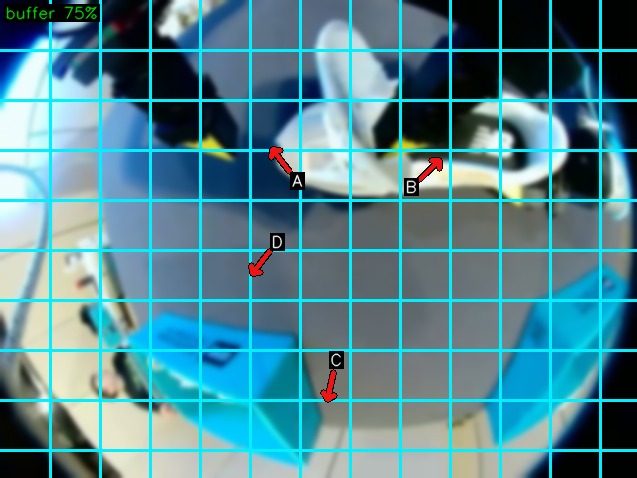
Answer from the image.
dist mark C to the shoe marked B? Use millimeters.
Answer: It's about 445 mm.
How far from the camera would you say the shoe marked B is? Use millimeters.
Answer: Looks like 185 mm.
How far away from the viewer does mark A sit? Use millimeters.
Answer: It's 245 mm away.
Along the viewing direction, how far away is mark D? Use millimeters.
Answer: Maybe 295 mm.
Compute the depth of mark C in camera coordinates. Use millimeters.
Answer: Looks like 320 mm.
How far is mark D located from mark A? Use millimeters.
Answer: roughly 174 mm
